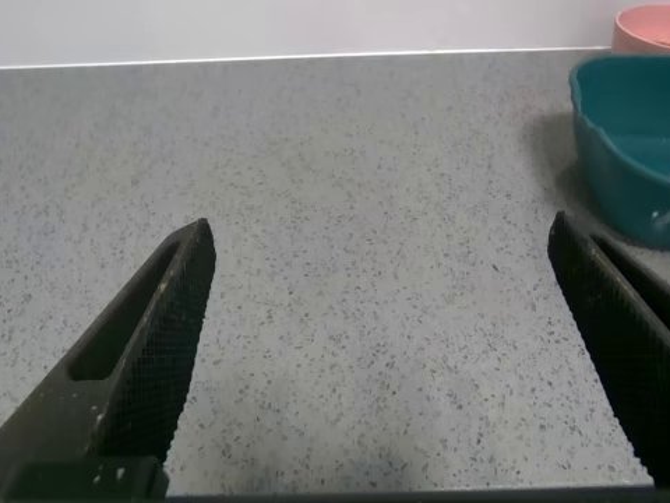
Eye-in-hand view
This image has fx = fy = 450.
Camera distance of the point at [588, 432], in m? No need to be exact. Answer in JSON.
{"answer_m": 0.24}
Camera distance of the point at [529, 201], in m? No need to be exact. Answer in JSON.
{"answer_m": 0.38}
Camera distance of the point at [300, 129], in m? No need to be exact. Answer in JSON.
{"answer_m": 0.47}
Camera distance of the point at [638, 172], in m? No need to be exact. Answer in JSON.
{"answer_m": 0.30}
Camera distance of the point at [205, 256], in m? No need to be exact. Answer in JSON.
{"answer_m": 0.12}
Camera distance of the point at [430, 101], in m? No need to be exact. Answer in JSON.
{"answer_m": 0.50}
